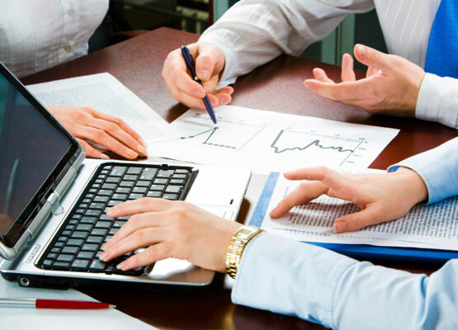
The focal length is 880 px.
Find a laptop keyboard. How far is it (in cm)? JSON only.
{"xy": [100, 224], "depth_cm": 91.2}
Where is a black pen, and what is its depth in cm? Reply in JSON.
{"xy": [195, 77], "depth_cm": 124.1}
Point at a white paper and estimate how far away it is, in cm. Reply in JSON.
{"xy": [271, 140], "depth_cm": 110.5}
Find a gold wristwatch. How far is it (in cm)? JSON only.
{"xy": [238, 247], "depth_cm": 86.0}
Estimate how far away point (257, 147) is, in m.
1.091
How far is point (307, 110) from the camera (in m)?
1.185
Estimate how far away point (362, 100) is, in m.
1.159
